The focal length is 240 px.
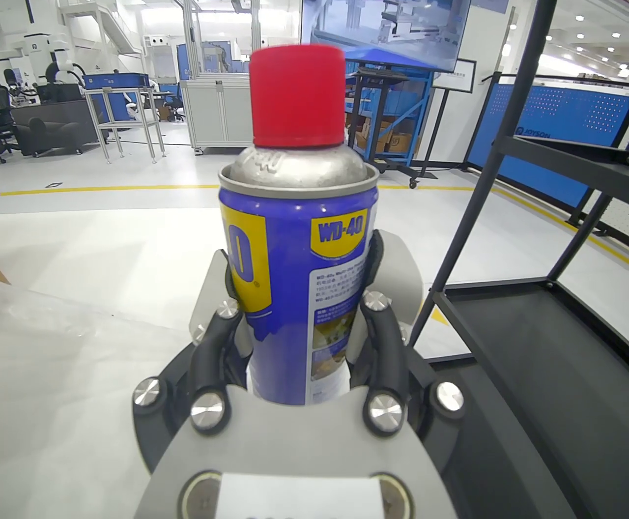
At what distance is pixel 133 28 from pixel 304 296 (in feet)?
21.21

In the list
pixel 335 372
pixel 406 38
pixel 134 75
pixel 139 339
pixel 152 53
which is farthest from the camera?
pixel 152 53

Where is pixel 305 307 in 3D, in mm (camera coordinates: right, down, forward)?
(-1, 21, 87)

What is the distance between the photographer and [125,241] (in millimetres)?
323

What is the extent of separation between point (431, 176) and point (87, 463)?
3171mm

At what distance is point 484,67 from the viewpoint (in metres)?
2.23

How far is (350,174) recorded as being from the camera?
0.08 m

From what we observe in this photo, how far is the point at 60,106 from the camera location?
10.045 feet

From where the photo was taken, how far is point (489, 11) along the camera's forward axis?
2.02 metres

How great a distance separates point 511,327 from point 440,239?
1.23 metres

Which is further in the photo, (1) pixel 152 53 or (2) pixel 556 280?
(1) pixel 152 53

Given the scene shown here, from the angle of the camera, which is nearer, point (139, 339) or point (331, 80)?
point (331, 80)

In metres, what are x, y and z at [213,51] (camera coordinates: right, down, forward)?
(-1.374, -2.945, 3.311)

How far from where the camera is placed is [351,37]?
71.60 inches

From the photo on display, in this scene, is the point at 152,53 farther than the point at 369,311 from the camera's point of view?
Yes

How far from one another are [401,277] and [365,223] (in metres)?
0.03

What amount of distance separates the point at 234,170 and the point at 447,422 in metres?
0.10

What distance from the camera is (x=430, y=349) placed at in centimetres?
91.3

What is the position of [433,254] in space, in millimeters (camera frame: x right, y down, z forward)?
(803, 25, 1458)

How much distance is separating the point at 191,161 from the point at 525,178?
3.87 meters

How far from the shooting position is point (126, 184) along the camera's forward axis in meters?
2.42

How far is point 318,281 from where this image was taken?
8.3 cm

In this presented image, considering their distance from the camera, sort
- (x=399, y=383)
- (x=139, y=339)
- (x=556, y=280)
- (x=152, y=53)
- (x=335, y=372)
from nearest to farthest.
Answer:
(x=399, y=383), (x=335, y=372), (x=139, y=339), (x=556, y=280), (x=152, y=53)
